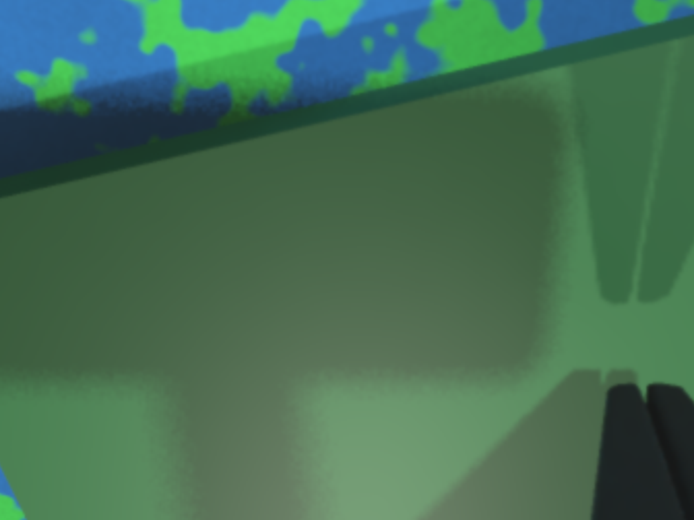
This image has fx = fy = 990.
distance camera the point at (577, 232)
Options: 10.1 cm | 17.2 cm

10.1 cm

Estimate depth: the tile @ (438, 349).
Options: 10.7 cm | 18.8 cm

10.7 cm

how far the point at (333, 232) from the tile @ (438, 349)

1.8 cm

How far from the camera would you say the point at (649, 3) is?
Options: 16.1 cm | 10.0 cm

10.0 cm

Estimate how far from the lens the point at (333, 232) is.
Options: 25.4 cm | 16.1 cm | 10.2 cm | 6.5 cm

10.2 cm

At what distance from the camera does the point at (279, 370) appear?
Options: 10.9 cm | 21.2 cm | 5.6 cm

10.9 cm

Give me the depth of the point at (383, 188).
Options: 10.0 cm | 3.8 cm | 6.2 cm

10.0 cm

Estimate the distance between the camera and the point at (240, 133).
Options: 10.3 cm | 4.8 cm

10.3 cm

